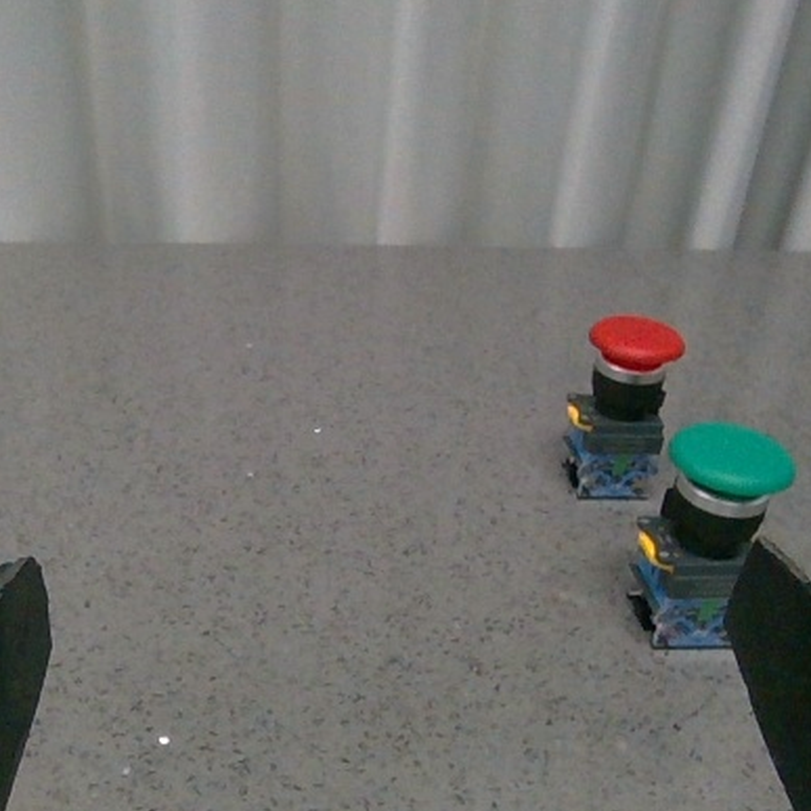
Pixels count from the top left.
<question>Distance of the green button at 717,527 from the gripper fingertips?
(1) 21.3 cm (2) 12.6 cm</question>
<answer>1</answer>
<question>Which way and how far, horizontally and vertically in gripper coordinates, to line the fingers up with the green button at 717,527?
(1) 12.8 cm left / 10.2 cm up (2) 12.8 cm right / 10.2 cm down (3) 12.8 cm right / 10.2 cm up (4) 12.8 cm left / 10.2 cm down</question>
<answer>2</answer>
